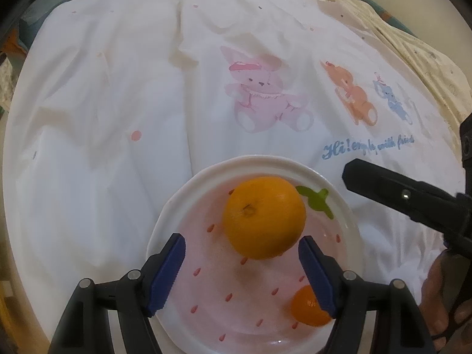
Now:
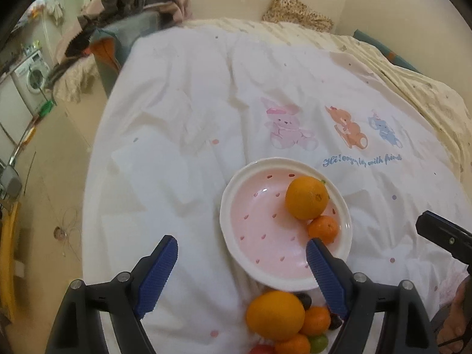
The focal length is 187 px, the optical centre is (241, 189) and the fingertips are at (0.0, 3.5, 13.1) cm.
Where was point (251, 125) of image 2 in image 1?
[201, 93]
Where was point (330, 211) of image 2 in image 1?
[334, 238]
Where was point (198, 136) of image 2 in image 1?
[113, 128]
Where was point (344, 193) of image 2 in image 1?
[354, 204]
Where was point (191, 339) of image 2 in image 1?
out of view
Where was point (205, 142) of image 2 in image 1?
[120, 139]
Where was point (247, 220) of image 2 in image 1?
[199, 277]
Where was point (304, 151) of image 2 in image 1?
[293, 132]
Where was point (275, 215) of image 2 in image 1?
[246, 258]
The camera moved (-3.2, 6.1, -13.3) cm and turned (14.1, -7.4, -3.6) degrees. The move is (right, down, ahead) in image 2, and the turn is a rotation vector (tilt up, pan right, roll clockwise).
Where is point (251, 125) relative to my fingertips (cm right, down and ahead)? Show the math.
In image 1: (201, 93)
Lens distortion: too large to triangulate
Depth ≈ 33.7 cm
Right of the camera ≈ 1.8 cm
Down from the camera ≈ -11.9 cm
Offset = (right, down, depth) − fingertips = (1.8, -11.9, 33.7) − (0.0, 3.5, 13.1) = (1.8, -15.4, 20.6) cm
If I closed now, would that point be between the fingertips? no
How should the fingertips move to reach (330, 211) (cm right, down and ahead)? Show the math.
In image 1: (334, 238)
Lens distortion: large, but it has little effect on this depth
Corrected for the turn = (334, 238) rotated by (-14.1, 7.4, 3.6) degrees = (374, 307)
Disparity in y = 307 − 211 = 96 px
Pixels from centre = 307 − 189 = 118 px
Depth = (focal length × move down − pixels from centre × move ahead) / disparity = (187 × 6.1 − 118 × (-13.3)) / 96 = (1140.7 − (-1569.4)) / 96 = 2710.1 / 96 = 28.2 cm
Right of the camera ≈ 14.8 cm
Down from the camera ≈ 3.6 cm
Offset = (right, down, depth) − fingertips = (14.8, 3.6, 28.2) − (0.0, 3.5, 13.1) = (14.8, 0.1, 15.1) cm
If I closed now, would that point be between the fingertips? no
